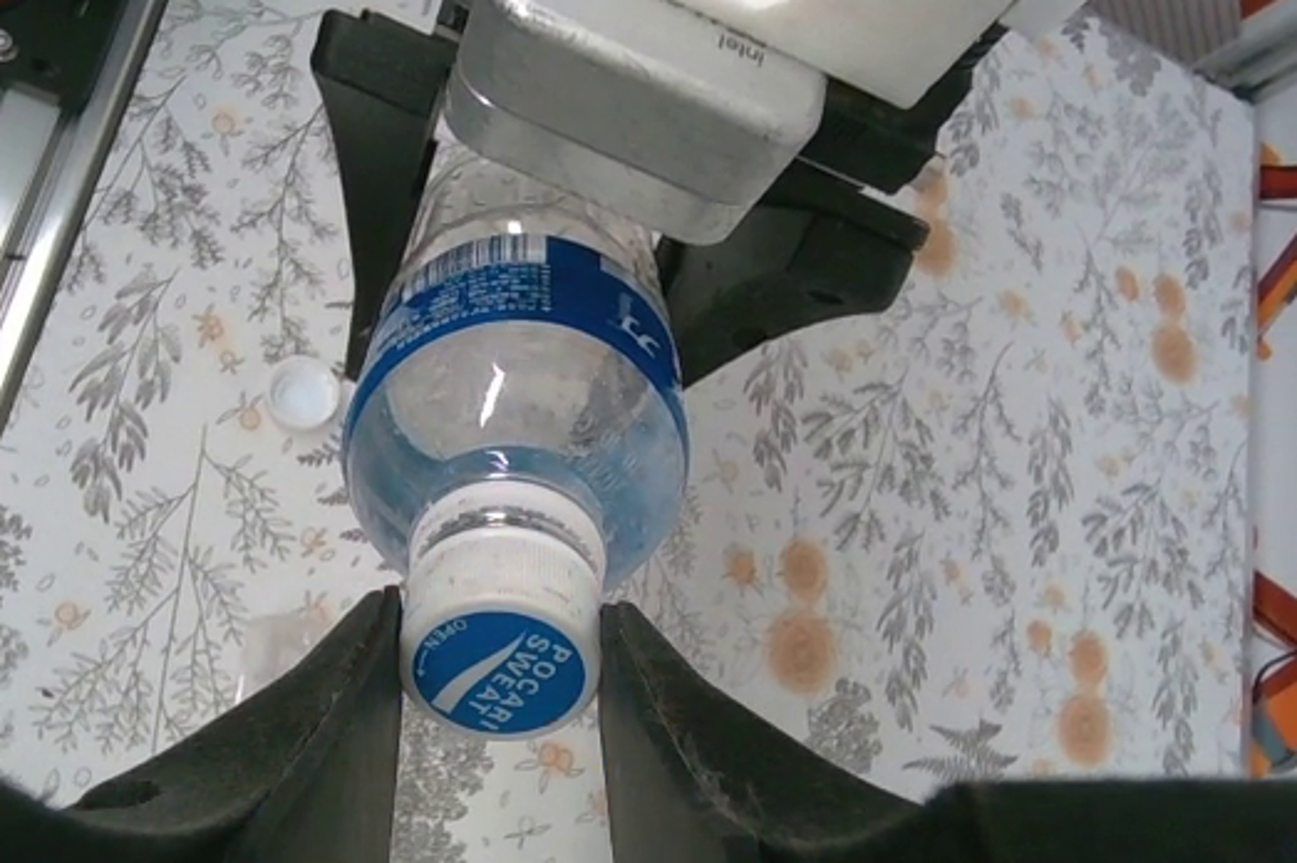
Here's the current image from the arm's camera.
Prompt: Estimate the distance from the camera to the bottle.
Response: 155 millimetres

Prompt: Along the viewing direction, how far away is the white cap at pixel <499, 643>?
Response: 131 millimetres

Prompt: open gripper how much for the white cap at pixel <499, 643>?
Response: 27 millimetres

